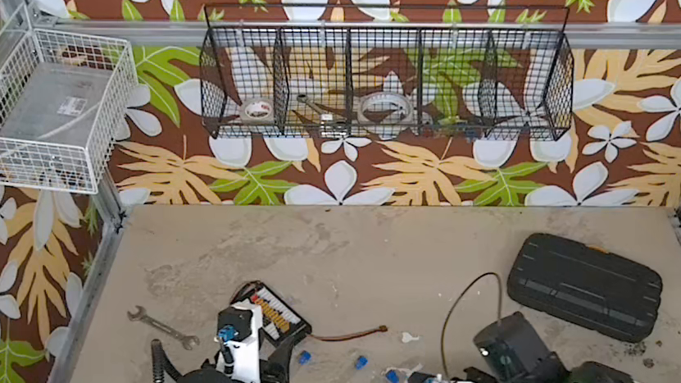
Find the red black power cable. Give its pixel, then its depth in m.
(384, 327), 1.048 m
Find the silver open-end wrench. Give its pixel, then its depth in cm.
(186, 340), 103.1 cm
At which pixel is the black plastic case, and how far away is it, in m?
(555, 277), 1.050 m
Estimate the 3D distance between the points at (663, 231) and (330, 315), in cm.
70.2
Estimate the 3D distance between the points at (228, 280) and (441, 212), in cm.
45.1
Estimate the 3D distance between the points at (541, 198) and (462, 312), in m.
0.347
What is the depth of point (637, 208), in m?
1.256
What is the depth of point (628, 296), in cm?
102.4
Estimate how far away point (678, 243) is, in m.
1.215
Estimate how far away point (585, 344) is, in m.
1.037
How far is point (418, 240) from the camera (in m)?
1.193
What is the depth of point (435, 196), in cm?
125.0
